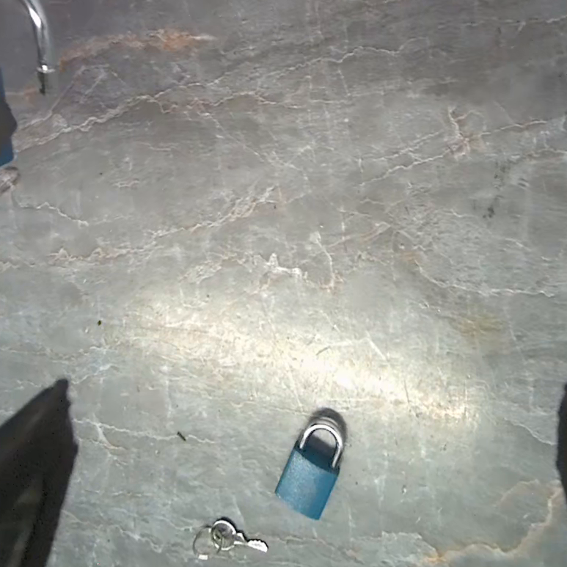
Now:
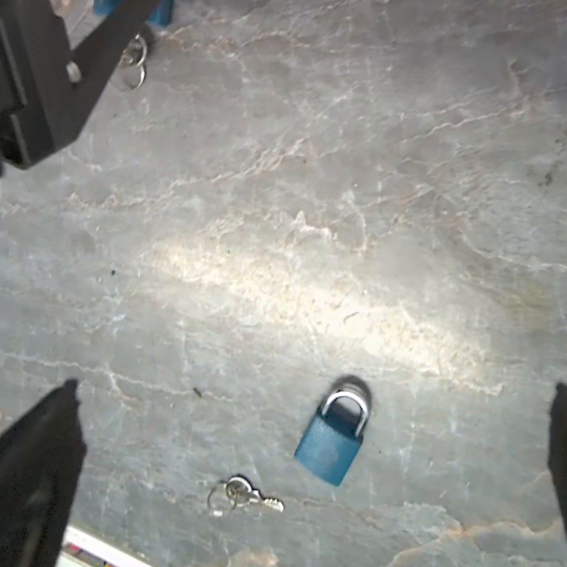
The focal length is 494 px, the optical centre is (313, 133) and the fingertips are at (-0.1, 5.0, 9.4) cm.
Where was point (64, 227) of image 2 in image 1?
[53, 282]
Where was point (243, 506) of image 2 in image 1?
[228, 550]
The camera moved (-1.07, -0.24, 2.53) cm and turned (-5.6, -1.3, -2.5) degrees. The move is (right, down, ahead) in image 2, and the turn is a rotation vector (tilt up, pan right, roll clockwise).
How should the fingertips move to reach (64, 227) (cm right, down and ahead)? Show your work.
Match in image 1: (53, 282)
Lens distortion: small
With the camera's turn undone = (53, 282) rotated by (5.6, 1.3, 2.5) degrees = (68, 219)
Disparity in y = 219 − 227 = -8 px, too small to triangulate
Estimated depth ≈ 26.7 cm
Right of the camera ≈ -13.5 cm
Down from the camera ≈ 4.8 cm
Offset = (right, down, depth) − fingertips = (-13.5, 4.8, 26.7) − (-0.1, 5.0, 9.4) = (-13.4, -0.2, 17.3) cm
Would closing now pinch that exact spot? no
